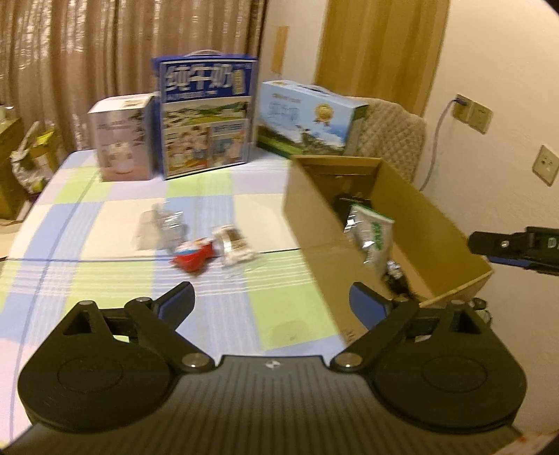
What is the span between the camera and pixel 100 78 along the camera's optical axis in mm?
1124

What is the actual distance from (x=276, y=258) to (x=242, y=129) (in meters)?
0.348

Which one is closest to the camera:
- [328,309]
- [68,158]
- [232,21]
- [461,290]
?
[461,290]

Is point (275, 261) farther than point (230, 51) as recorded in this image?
No

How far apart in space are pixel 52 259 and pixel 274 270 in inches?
16.25

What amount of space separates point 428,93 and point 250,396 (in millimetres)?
1138

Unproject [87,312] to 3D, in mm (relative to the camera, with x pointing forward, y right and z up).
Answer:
(74, -68, -33)

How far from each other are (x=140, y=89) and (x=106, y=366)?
65.34 inches

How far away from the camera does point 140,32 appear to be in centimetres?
105.8

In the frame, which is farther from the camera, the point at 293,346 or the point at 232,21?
the point at 232,21

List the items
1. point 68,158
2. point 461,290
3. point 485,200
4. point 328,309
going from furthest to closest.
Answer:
point 485,200 > point 68,158 > point 328,309 > point 461,290

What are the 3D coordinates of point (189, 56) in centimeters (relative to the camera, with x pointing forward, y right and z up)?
(45.9, -17.8, 35.4)

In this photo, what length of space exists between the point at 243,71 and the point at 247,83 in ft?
0.112

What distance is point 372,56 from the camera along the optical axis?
0.695 meters

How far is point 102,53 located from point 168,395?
1675mm

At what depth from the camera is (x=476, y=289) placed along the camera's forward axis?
289mm

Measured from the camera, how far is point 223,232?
43.3 cm

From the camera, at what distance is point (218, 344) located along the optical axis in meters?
0.309

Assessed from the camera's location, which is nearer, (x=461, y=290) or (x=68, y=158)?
(x=461, y=290)

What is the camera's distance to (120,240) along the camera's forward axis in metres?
0.421

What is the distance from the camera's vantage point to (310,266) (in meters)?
0.424

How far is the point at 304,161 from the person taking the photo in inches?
18.62

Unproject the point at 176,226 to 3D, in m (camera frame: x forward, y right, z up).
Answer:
(0.393, -0.151, -0.007)
